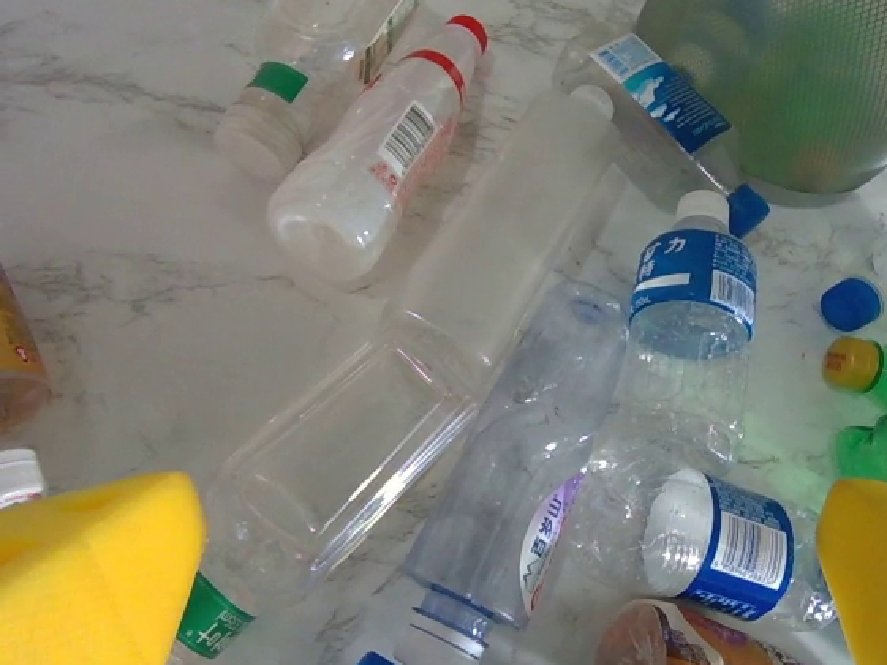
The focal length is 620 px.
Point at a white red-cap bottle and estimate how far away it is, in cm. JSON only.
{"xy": [366, 177], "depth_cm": 28.3}
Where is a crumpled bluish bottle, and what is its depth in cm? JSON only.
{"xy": [522, 446], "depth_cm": 26.6}
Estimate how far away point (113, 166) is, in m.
0.317
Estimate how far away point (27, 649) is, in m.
0.062
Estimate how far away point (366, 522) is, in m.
0.235
